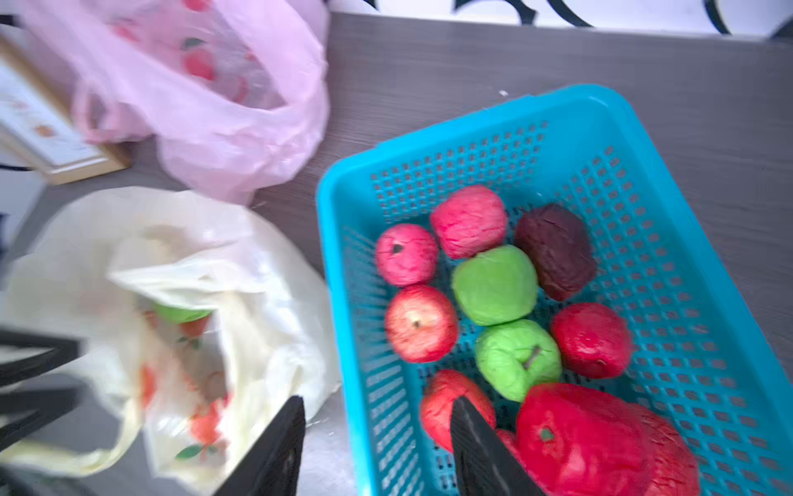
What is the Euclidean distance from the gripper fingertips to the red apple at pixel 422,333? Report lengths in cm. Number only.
15.3

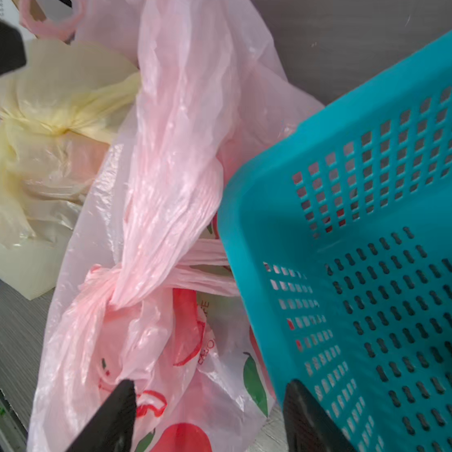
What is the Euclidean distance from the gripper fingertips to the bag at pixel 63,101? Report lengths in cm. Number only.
25.9

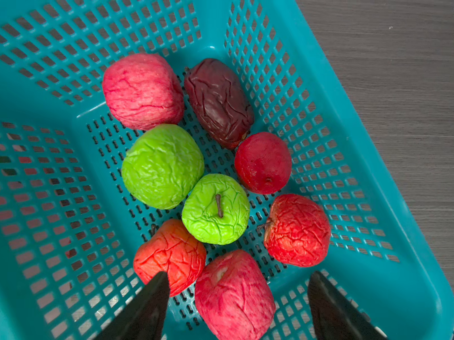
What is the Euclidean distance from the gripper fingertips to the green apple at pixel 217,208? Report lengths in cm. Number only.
7.2

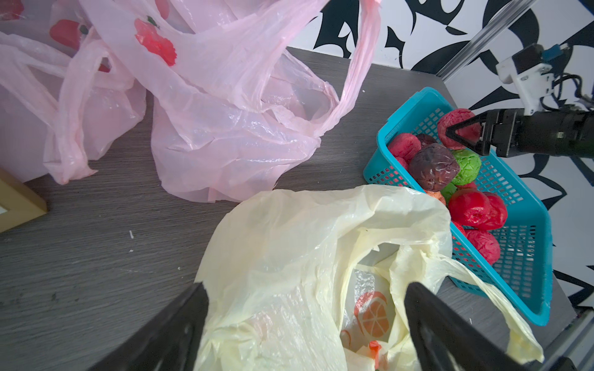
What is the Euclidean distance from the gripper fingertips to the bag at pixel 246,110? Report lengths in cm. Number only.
15.6

